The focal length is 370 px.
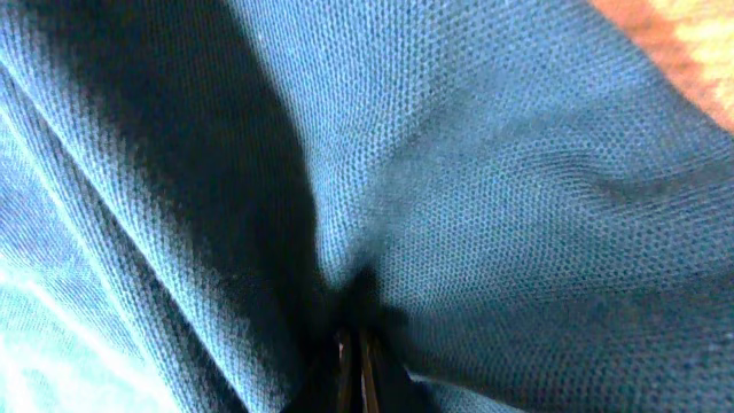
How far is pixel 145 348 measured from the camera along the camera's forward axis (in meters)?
0.091

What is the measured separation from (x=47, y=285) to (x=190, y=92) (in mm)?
75

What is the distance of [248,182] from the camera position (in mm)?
88

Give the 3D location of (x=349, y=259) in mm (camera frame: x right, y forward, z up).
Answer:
(-3, 86, -13)

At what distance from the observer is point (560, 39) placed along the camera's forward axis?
2.50 inches

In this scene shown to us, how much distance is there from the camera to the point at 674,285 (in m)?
0.068

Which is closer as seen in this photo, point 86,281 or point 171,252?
point 171,252

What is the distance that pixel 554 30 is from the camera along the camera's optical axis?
6.3 cm

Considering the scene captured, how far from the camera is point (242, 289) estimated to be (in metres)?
0.086

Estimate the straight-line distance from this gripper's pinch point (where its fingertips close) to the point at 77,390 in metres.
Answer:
0.111

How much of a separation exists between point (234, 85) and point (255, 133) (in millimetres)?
11

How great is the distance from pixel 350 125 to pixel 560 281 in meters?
0.053

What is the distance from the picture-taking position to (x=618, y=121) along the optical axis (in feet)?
0.217

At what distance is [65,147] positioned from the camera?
8.4cm

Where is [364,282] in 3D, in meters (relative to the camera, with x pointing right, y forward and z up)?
(0.000, 0.089, -0.019)

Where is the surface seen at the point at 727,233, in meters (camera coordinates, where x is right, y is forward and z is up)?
(0.063, 0.064, -0.005)

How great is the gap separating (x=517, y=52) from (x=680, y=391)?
0.217 ft

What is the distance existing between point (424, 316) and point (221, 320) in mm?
47

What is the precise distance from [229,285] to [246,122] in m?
0.037

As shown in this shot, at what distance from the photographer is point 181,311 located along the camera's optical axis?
8.8 centimetres

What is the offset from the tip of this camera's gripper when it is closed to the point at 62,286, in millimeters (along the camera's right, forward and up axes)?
(-86, 10, 12)

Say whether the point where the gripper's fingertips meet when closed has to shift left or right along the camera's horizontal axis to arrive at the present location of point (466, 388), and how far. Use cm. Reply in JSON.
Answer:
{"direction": "right", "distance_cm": 2.3}

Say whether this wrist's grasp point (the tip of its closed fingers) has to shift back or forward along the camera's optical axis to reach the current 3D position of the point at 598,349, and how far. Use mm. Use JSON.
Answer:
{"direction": "back", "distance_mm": 24}

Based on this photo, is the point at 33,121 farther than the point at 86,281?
No
